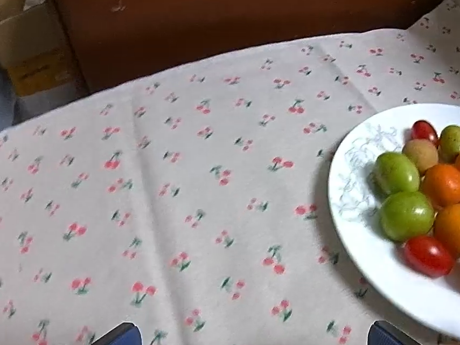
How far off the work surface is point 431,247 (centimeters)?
2
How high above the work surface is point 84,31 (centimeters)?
5
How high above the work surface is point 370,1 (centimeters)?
3
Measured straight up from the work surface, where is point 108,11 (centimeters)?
6
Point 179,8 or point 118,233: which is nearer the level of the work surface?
point 118,233
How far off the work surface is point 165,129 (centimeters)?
0
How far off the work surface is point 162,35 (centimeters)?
2
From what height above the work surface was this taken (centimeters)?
21
